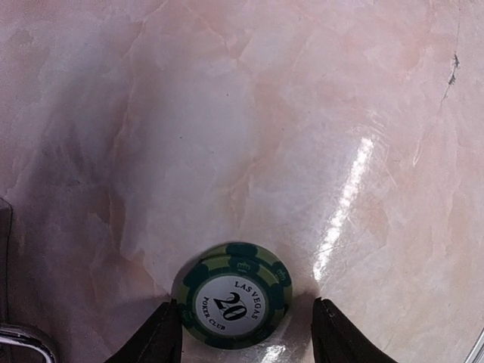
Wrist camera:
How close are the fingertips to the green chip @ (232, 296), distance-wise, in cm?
1.3 cm.
